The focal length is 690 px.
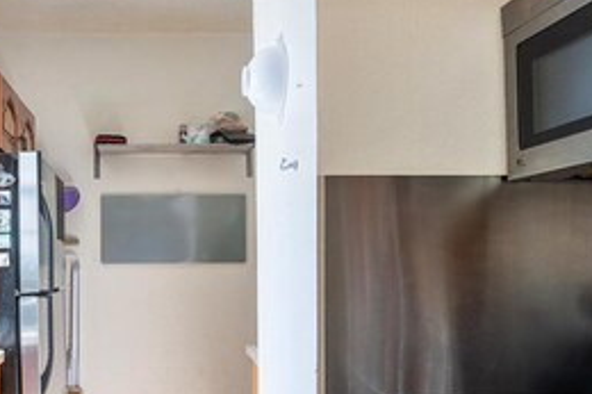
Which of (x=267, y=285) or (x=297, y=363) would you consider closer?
(x=297, y=363)

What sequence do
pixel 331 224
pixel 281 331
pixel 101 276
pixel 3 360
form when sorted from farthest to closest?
pixel 101 276
pixel 3 360
pixel 281 331
pixel 331 224

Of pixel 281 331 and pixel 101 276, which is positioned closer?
pixel 281 331

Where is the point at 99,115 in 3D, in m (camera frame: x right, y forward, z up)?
(-1.06, 3.61, 0.44)

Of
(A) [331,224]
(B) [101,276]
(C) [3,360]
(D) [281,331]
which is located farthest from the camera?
(B) [101,276]

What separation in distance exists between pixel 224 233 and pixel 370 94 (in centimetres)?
216

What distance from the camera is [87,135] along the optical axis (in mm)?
3588

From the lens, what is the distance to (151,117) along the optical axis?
3.67m

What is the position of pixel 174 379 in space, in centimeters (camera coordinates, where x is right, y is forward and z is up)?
(-65, 356, -98)

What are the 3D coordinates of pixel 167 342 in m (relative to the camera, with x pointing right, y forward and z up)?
(-0.69, 3.57, -0.78)

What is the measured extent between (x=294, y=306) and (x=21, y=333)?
1259 mm

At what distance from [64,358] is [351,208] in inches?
75.5

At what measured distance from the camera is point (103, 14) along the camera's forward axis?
11.2ft

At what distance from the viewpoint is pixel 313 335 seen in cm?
160

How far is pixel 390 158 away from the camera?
1639mm

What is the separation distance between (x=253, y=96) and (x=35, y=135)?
6.10 ft

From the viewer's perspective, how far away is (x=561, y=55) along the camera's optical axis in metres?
1.52

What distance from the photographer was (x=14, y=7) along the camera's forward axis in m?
3.23

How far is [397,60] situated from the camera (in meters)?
1.66

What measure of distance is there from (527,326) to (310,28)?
83 centimetres

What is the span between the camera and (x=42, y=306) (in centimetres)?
257

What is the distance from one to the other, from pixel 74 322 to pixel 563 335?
7.54 feet
